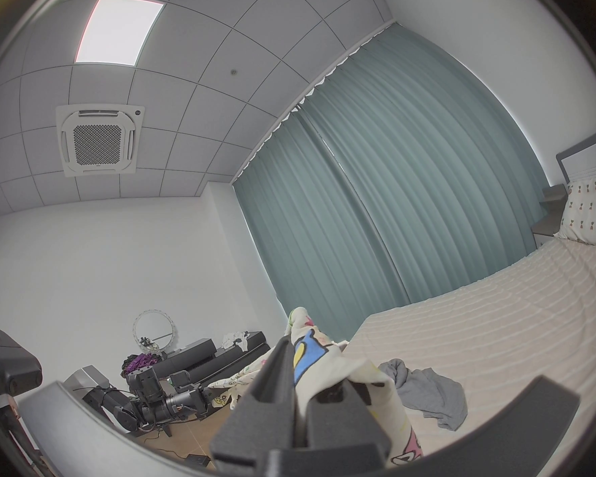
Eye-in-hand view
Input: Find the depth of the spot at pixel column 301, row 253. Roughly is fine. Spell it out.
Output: Two hundred fourteen centimetres
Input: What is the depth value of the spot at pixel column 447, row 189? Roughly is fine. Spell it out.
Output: One hundred fifteen centimetres
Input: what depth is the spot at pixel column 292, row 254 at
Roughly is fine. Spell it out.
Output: Two hundred twenty-three centimetres
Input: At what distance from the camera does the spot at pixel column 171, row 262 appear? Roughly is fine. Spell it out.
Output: One hundred ninety-eight centimetres
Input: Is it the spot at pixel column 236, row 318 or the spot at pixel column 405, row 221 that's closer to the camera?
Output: The spot at pixel column 405, row 221
